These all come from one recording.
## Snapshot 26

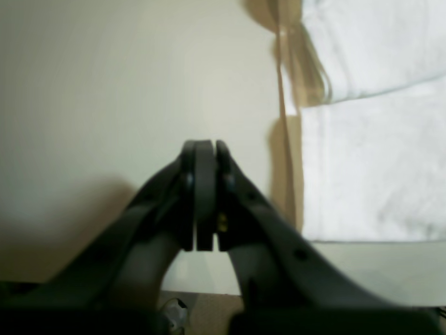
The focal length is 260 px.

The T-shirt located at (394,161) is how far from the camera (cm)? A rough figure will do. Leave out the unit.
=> 17
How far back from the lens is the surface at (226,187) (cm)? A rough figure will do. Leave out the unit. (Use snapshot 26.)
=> 9
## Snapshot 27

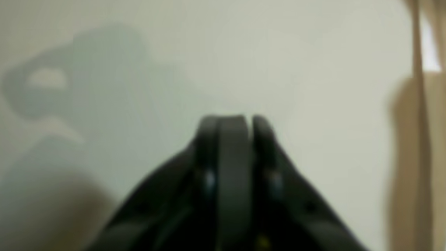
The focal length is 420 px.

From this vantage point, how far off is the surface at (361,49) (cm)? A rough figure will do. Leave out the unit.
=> 20
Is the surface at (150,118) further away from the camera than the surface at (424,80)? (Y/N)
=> Y
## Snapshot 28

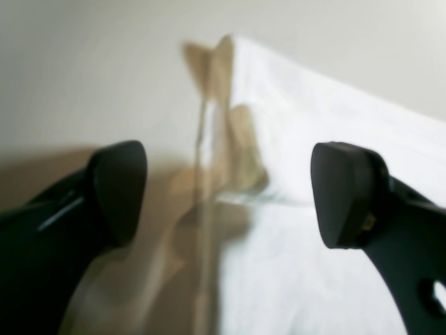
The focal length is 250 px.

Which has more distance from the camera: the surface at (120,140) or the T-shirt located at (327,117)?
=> T-shirt located at (327,117)
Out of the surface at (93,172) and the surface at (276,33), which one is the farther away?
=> surface at (276,33)
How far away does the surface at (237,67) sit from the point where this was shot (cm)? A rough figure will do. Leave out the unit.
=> 18
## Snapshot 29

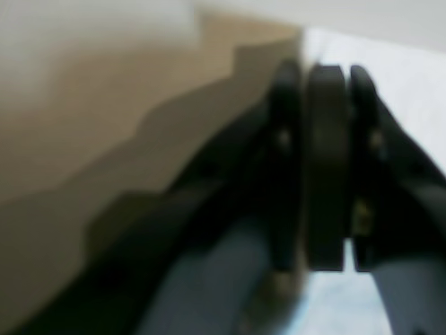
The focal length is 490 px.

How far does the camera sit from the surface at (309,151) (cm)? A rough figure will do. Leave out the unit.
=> 10
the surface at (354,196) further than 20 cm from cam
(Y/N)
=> N
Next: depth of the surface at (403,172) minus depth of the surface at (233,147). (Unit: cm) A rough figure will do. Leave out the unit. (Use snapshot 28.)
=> 6
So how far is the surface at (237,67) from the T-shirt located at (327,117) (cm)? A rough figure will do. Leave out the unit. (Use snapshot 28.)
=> 8
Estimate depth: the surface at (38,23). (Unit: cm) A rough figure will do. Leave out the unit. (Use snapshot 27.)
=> 26
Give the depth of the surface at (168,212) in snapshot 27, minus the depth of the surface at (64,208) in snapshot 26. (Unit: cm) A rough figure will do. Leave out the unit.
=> -13
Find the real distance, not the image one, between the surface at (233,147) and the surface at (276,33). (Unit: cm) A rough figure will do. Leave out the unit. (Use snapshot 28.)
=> 12
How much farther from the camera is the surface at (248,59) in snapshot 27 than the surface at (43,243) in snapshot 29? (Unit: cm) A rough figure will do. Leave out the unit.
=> 10
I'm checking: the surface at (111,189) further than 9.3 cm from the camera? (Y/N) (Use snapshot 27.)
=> Y
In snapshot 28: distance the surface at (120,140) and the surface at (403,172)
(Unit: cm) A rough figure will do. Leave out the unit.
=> 23
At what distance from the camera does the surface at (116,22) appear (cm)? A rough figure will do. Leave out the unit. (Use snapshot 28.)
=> 15
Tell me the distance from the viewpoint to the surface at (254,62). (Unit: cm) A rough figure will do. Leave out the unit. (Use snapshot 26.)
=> 19
